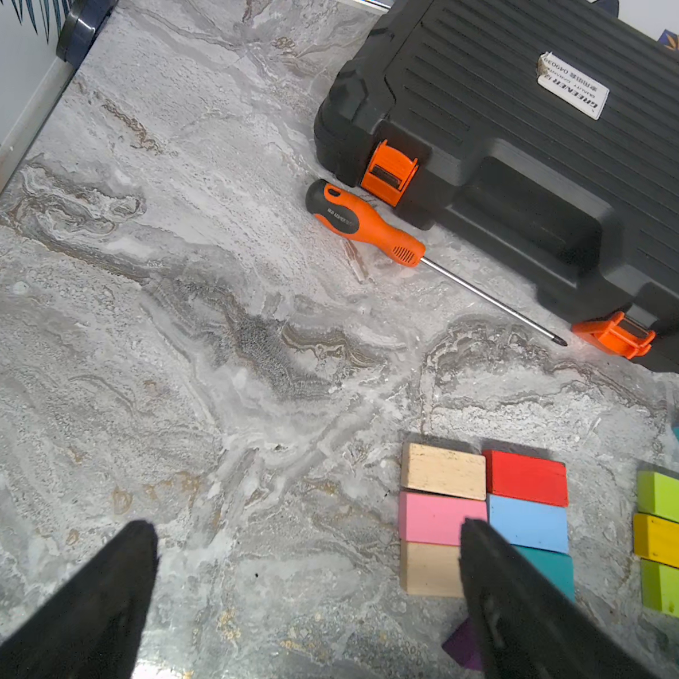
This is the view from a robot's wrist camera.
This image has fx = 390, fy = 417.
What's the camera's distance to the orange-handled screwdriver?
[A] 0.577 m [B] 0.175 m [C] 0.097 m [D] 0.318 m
[D]

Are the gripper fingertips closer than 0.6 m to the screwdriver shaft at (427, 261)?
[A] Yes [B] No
[A]

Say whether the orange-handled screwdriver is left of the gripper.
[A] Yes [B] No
[B]

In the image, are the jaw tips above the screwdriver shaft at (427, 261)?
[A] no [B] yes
[A]

